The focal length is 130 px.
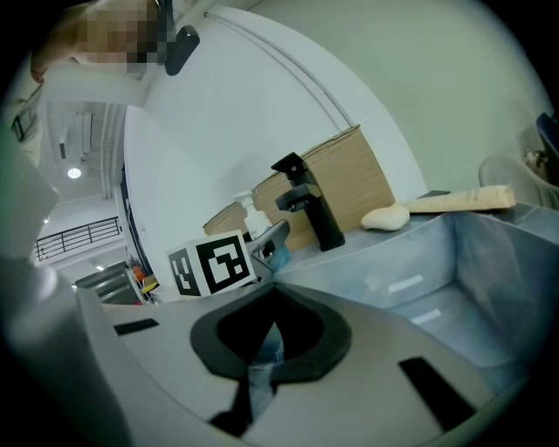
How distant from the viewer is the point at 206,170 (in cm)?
48.0

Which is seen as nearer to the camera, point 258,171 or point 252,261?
point 252,261

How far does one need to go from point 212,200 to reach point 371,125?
55.9 cm

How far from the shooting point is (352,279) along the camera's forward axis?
18.2 centimetres

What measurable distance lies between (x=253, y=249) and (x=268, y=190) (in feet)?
0.676

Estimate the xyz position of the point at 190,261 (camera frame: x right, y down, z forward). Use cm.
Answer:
(-8.2, 3.8, 10.8)

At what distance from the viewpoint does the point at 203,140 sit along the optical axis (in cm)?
46.1

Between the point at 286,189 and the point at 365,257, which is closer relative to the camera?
the point at 365,257

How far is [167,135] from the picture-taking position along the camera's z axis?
588 millimetres

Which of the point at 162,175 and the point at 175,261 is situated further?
the point at 162,175

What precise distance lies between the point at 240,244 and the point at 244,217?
0.845ft

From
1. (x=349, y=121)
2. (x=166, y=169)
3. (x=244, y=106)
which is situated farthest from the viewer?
(x=166, y=169)

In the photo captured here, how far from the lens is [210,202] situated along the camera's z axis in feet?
1.656

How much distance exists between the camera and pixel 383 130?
209 mm

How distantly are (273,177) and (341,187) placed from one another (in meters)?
0.167

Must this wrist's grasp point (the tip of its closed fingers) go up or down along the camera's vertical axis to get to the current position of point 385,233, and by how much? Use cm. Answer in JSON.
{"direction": "up", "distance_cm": 3.4}

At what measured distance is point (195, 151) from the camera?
0.492m

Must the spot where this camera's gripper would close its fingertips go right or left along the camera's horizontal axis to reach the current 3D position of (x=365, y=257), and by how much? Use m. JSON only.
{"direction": "right", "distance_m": 0.133}

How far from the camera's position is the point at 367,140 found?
229mm

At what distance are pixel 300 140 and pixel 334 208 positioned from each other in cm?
19.7

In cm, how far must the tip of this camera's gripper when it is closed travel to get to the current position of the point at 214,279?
5.8

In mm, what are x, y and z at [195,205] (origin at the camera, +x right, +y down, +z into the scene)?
(-389, -73, 554)

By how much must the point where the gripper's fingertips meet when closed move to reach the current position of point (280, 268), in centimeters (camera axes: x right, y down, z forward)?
(1.1, 4.1, 14.6)

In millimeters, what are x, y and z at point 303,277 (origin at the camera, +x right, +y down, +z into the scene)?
(43, 98, 217)

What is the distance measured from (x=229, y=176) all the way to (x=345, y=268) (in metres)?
0.438

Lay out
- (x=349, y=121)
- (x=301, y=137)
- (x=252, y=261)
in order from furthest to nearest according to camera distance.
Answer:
1. (x=301, y=137)
2. (x=349, y=121)
3. (x=252, y=261)

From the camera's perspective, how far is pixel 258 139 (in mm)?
364
